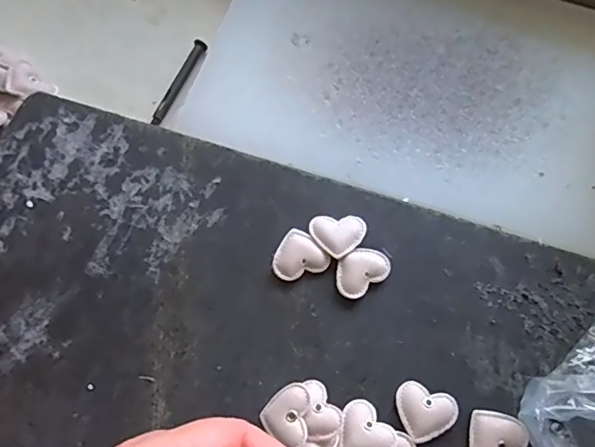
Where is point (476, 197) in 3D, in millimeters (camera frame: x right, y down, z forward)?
(119, -17, 322)

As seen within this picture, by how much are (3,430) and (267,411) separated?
14.5 cm

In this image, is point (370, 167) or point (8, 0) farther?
point (8, 0)

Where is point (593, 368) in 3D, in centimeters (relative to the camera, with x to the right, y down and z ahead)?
(17.0, 8.3, 27.2)

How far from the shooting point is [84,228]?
32.3 centimetres

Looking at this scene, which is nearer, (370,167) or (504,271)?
(504,271)

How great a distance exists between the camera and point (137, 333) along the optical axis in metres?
0.300

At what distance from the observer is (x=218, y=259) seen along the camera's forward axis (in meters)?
0.313

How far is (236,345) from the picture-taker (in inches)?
11.65

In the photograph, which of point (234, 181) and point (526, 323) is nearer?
point (526, 323)

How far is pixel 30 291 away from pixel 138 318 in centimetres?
6.7

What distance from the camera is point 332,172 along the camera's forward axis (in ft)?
1.091

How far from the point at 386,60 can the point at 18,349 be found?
0.987 ft

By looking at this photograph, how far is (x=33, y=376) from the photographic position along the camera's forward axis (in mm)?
295

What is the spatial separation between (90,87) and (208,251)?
175mm

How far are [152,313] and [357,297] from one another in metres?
0.123

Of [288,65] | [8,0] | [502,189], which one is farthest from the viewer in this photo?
[8,0]

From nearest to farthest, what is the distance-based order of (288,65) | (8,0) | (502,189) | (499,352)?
(499,352), (502,189), (288,65), (8,0)

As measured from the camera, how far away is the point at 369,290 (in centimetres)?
30.1

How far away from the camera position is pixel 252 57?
0.363 meters

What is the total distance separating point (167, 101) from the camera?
14.98 inches

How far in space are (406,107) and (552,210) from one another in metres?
0.121

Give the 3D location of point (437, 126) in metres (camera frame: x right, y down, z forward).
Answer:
(0.098, -0.068, 0.340)
